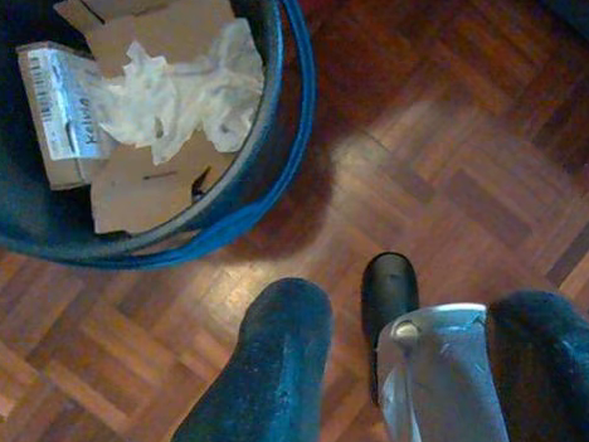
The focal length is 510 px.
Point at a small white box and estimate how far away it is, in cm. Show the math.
Location: (61, 98)
Endpoints: (52, 42), (87, 184)
Size in the image = √((87 - 52)² + (184 - 42)²) = 146 px
Physical size ≈ 12.7 cm
Distance = focal length · physical size / size in the image = 510 · 12.7 / 146 = 44.4 cm
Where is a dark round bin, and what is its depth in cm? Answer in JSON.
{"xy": [264, 142], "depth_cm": 37.4}
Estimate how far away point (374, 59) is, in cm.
63.2
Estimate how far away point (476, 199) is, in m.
0.643
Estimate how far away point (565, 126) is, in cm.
63.9
